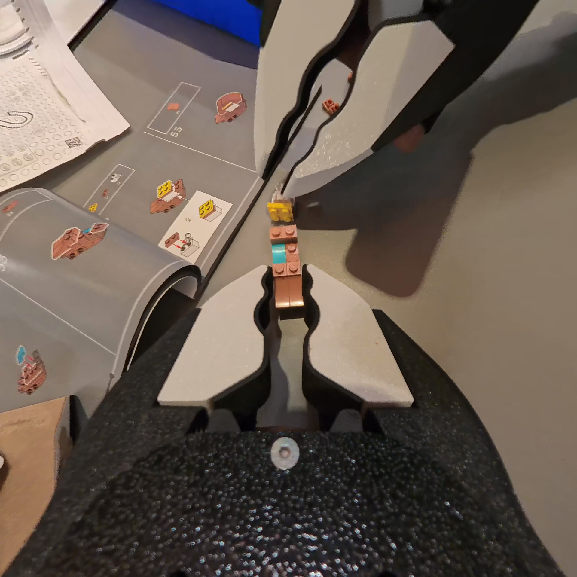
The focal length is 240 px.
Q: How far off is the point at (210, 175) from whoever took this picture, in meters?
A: 0.184 meters
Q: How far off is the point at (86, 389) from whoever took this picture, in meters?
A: 0.146 meters
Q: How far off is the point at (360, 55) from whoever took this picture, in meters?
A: 0.098 meters
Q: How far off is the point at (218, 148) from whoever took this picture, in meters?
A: 0.191 meters
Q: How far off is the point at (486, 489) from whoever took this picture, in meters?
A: 0.047 meters
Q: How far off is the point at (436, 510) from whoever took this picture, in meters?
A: 0.042 meters
